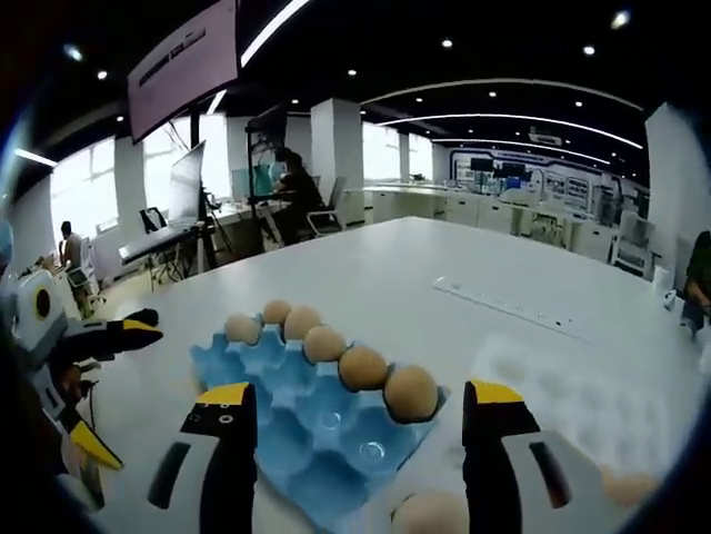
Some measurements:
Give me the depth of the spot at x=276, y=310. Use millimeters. 267 mm
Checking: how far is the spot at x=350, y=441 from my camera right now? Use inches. 5.3 in
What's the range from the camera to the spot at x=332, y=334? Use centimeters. 21.2 cm
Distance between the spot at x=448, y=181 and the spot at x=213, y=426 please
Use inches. 289.9 in
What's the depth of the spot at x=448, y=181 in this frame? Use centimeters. 627.0 cm
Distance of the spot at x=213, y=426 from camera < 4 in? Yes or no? yes
